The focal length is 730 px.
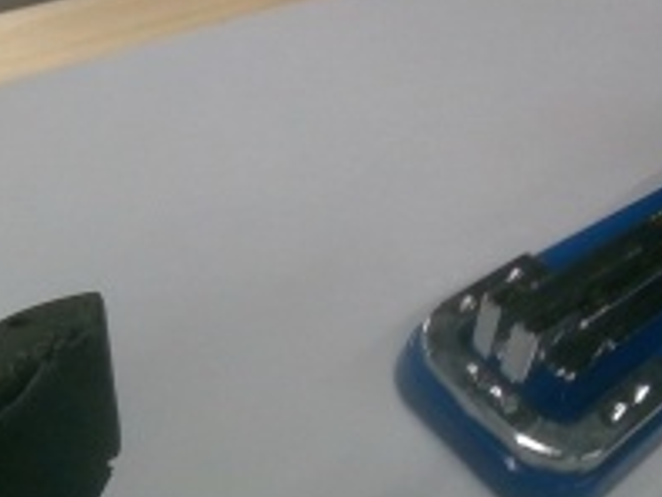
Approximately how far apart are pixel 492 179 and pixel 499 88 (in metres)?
0.06

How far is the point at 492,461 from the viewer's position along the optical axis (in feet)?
0.51

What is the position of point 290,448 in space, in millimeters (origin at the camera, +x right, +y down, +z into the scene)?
(-9, 46, 165)

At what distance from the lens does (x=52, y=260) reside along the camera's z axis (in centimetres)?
20.7

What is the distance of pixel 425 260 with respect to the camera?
21.1 cm

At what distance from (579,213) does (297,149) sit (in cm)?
9.5

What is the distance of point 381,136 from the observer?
0.837 feet

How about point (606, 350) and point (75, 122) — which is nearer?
point (606, 350)

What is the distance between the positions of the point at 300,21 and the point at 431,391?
0.20m

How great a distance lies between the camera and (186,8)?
0.37 metres

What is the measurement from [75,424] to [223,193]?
15.4 cm

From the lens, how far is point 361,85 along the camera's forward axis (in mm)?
279

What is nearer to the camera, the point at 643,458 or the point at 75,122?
the point at 643,458

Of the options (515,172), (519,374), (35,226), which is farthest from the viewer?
(515,172)

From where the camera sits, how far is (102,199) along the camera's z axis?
0.23m

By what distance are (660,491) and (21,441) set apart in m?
0.14

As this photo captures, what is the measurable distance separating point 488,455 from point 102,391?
0.10 meters

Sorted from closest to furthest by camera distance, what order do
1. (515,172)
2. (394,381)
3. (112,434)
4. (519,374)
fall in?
(112,434) < (519,374) < (394,381) < (515,172)

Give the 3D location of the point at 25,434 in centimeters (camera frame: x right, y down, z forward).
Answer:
(-3.0, 1.8, 7.3)

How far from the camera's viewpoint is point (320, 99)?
272mm

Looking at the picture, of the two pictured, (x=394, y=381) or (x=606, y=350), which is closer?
(x=606, y=350)

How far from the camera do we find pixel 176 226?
0.718ft

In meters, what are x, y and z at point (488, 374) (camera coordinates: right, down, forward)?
(0.035, 0.028, 0.159)
